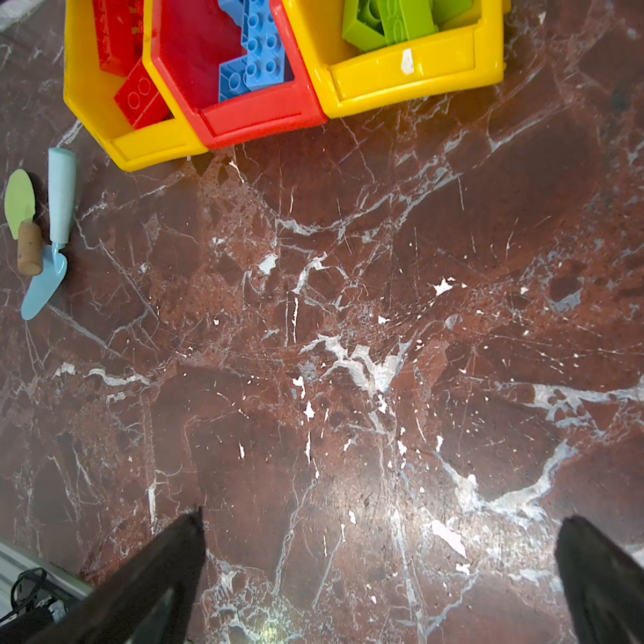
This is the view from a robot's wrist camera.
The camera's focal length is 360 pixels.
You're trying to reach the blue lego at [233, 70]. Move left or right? Pretty sure it's left.
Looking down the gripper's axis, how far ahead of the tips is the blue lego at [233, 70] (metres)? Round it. Something like 0.30 m.
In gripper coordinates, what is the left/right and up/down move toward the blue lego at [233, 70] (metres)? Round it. It's 0.12 m left and 0.13 m up.
